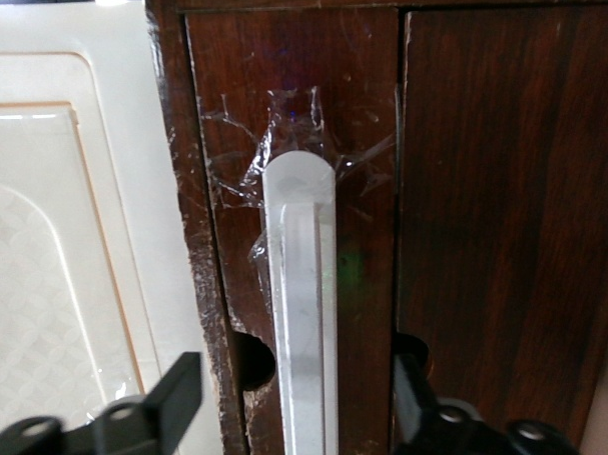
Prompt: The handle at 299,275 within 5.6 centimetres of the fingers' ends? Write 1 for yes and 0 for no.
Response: 1

